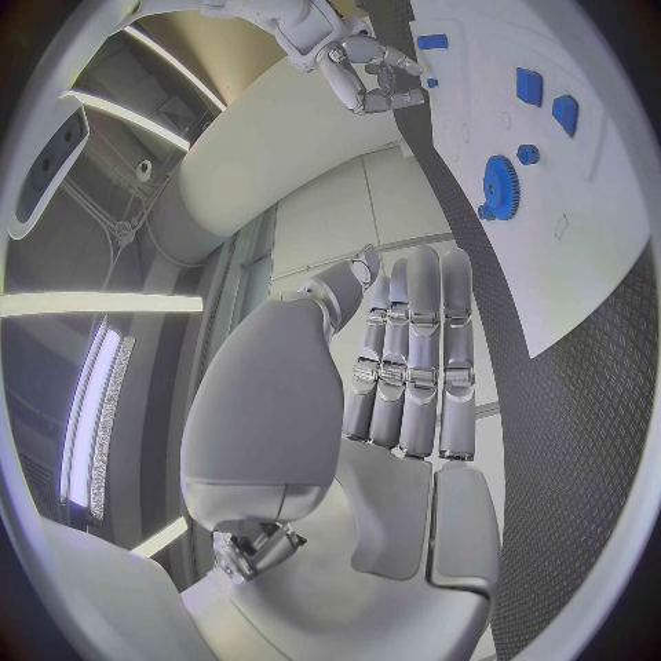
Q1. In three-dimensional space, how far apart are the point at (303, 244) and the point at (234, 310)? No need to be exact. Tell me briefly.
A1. Around 3 feet.

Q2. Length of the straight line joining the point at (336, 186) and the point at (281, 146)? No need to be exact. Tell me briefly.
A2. Roughly 2 feet in a straight line.

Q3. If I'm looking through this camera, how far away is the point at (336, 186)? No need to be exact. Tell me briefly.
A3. It's 5 feet away.

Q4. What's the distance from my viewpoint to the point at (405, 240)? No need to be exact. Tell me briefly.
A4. It's about 4 feet away.

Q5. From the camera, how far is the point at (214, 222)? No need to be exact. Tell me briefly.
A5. About 4 feet from the camera.

